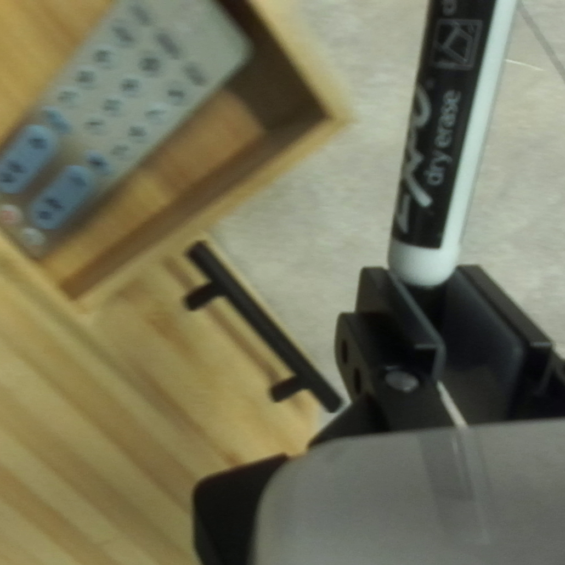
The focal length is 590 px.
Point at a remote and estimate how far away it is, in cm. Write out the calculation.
Pixel: (128, 109)
Edges: (64, 68), (149, 155)
Size in the image = sqrt((149 - 64)^2 + (155 - 68)^2) = 122 px
Actual size: about 4.8 cm
Depth = focal length * actual size / size in the image = 590 * 4.8 / 122 = 23.2 cm
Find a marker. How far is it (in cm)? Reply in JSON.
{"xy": [446, 131], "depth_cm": 13.2}
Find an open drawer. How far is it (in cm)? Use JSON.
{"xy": [216, 208], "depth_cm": 22.1}
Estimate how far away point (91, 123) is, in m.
0.252
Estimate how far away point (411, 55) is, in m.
0.318
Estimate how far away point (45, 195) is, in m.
0.275
